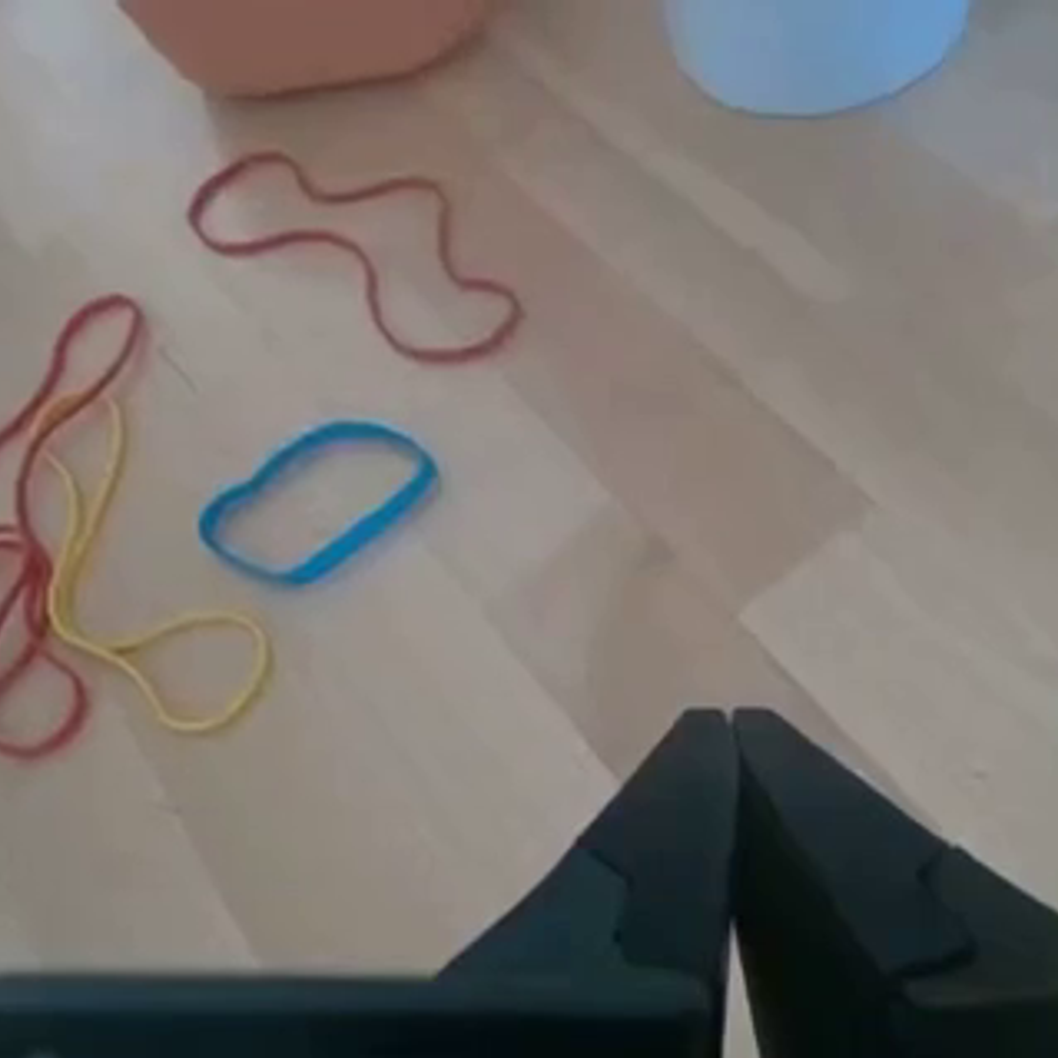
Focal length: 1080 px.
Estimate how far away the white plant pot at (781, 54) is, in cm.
33.4
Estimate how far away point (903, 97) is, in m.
0.33
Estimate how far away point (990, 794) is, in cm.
23.7
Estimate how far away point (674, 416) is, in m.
0.30
